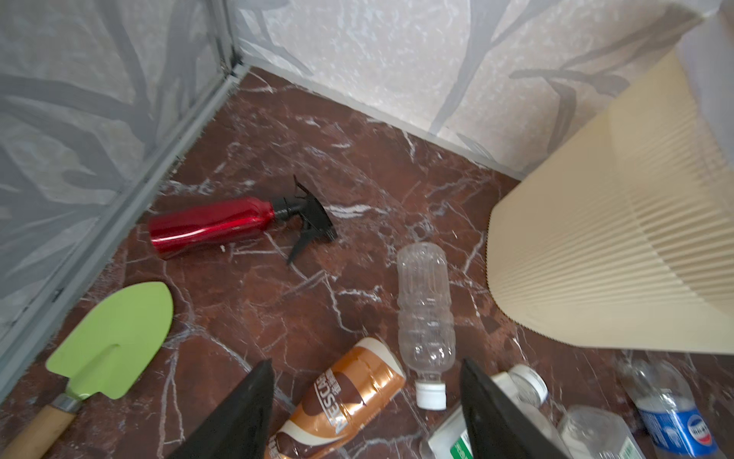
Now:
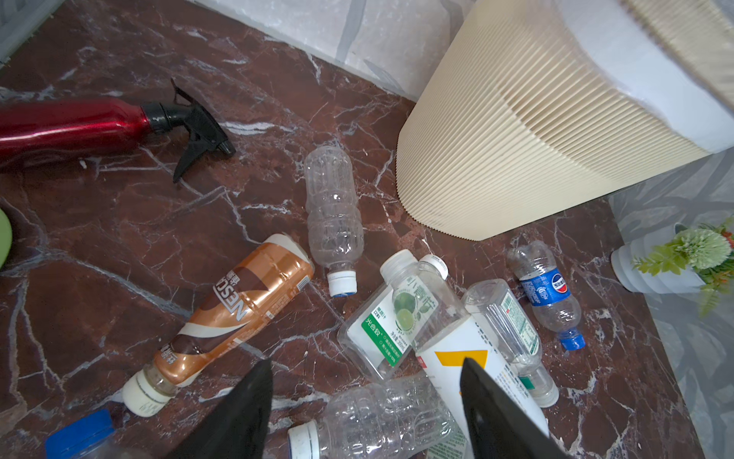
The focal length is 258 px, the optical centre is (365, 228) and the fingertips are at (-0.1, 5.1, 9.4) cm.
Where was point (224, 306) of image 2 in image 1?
[325, 415]
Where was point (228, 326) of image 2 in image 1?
[326, 437]
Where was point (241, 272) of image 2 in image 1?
[340, 378]
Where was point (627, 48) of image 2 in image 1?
out of view
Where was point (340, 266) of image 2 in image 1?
[430, 377]
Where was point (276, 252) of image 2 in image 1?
[371, 360]
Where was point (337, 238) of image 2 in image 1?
[430, 349]
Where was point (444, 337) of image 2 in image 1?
out of view
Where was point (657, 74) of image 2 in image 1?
out of view
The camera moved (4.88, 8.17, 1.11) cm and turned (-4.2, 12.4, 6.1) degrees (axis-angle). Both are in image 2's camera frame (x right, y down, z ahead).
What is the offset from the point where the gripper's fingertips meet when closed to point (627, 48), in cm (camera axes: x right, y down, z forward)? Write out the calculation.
In image 1: out of view, so can't triangulate
Depth: about 16.3 cm
Right of the camera: about 16.6 cm
Down from the camera: about -10.7 cm
From the fingertips = (right, down, depth) - fingertips = (16.6, -10.7, 16.3) - (-0.1, 5.1, 9.4) = (16.7, -15.8, 6.9) cm
Between the fingers? no
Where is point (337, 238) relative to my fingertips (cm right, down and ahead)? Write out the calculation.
In image 1: (430, 349)
Lens distortion: small, but non-square pixels can throw off triangulation
Depth: about 27.2 cm
Right of the camera = (x - centre x) * depth / focal length = (337 - 365) * 27.2 / 258 = -3.0 cm
Down from the camera = (y - centre y) * depth / focal length = (238 - 228) * 27.2 / 258 = 1.1 cm
From the fingertips = (right, down, depth) - fingertips = (-3.0, 1.1, 27.2) - (-0.1, 5.1, 9.4) = (-2.9, -4.0, 17.8) cm
Between the fingers? no
